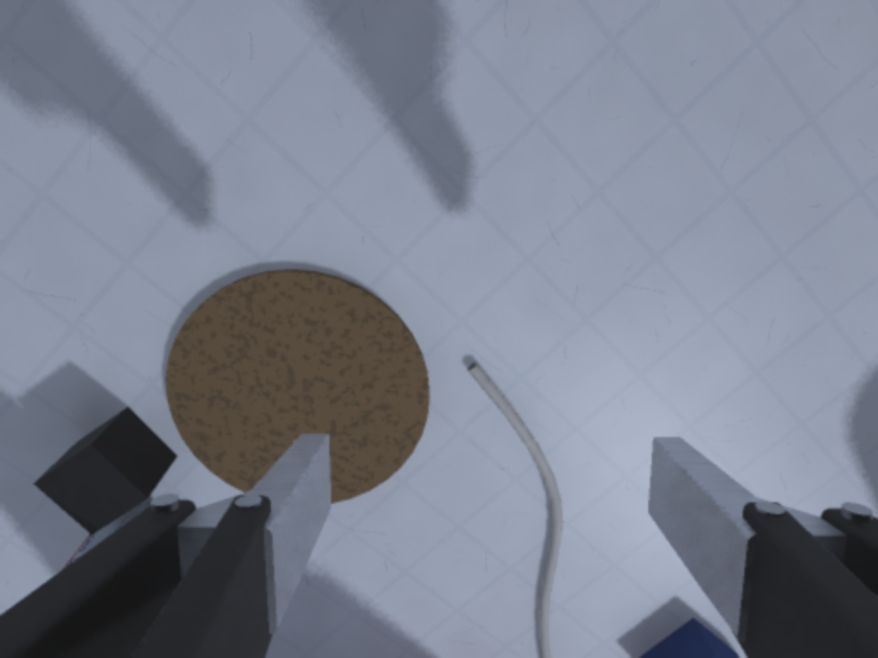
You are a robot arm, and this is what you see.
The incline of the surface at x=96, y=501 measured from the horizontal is 0 deg.
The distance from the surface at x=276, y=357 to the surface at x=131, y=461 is 6cm.
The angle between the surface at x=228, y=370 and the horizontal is 0 deg.
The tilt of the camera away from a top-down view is 20 deg.
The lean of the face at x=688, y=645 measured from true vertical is 0 deg.
